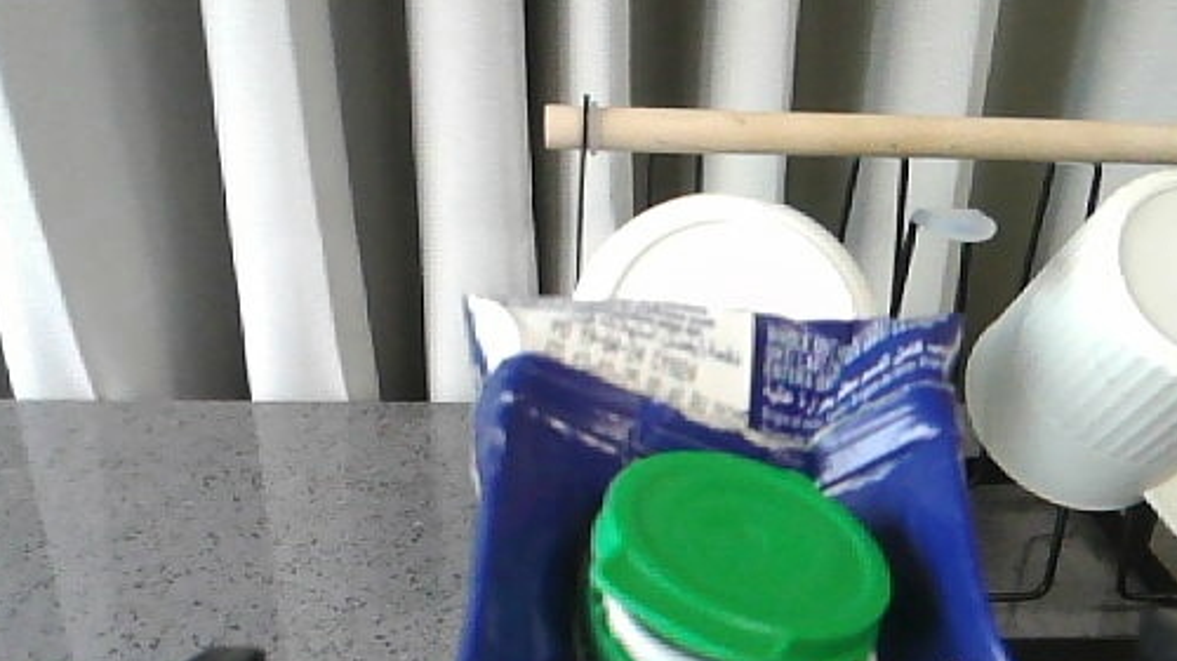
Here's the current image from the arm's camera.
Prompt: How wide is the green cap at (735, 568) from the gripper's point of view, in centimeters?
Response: 2.9 centimeters

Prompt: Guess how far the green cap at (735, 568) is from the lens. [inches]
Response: 4.4 inches

